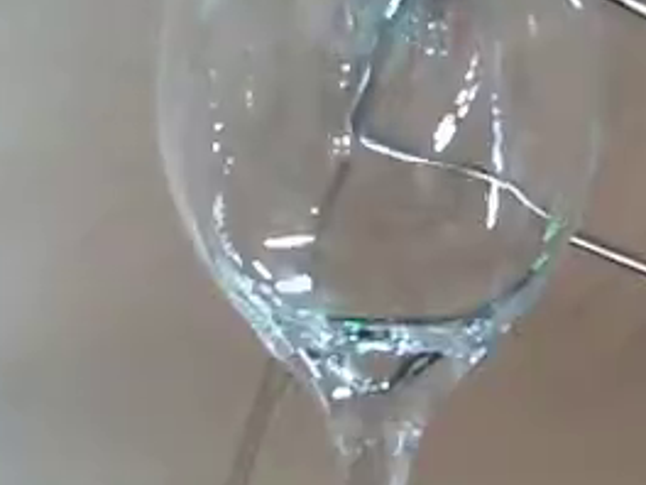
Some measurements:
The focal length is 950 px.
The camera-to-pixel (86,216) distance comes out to 19.6 in.
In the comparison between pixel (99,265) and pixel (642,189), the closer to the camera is pixel (642,189).
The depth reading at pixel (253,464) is 25.7 in.
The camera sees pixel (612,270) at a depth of 17.2 in.
